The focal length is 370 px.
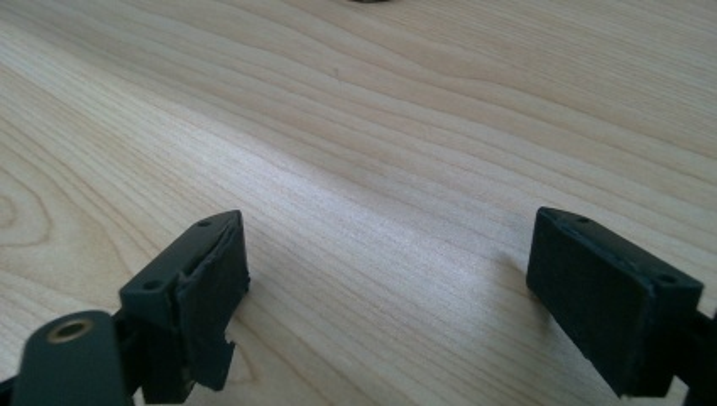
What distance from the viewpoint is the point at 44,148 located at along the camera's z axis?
0.13m

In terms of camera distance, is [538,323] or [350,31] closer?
[538,323]

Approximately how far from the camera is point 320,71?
0.14 meters

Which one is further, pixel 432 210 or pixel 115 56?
pixel 115 56

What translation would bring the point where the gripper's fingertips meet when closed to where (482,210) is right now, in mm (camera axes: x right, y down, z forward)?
(30, -4, 3)

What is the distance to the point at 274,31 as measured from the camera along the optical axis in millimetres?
156

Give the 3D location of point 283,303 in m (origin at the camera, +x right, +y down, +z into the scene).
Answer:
(-0.021, 0.028, 0.102)

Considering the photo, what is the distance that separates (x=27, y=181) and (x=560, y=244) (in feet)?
0.52

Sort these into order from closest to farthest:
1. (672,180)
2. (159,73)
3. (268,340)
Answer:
1. (268,340)
2. (672,180)
3. (159,73)

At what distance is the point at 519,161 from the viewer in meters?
0.12

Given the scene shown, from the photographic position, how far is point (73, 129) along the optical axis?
0.428ft

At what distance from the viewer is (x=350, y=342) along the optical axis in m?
0.10

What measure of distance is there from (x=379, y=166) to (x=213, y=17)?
0.345ft

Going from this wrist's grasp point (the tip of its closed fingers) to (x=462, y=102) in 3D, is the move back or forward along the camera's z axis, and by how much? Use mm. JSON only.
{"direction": "forward", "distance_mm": 24}

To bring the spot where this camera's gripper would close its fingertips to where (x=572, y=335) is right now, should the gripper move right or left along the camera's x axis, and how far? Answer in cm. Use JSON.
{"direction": "right", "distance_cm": 3.5}

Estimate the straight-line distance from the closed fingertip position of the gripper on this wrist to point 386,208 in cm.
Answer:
0.6

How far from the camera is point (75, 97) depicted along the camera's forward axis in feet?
0.45

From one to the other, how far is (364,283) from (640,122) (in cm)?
11.6

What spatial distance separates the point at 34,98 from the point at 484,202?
0.17 m

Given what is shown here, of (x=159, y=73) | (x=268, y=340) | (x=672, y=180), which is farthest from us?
(x=159, y=73)

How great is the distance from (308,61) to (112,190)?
8.4cm

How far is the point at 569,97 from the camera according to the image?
0.452 feet

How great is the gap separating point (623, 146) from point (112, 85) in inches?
7.45

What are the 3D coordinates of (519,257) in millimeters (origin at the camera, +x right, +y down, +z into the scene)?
(48, 16, 108)

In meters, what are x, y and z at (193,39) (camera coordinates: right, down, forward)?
(-0.069, -0.068, 0.153)

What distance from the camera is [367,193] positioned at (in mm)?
118

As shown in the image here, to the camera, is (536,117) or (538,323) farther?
(536,117)
